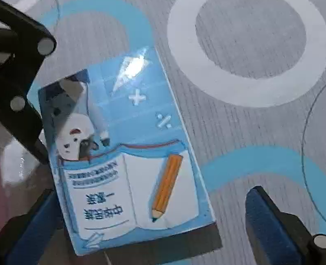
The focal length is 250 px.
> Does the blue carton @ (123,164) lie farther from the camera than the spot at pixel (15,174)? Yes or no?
no
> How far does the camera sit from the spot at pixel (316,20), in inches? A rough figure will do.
Approximately 5 inches.
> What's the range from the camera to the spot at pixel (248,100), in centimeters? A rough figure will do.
Depth: 14 centimeters.
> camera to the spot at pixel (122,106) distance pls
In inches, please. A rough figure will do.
That's 4 inches.
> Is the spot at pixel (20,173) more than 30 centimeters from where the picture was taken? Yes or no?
no
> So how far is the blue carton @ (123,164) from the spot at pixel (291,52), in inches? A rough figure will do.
Approximately 5 inches.
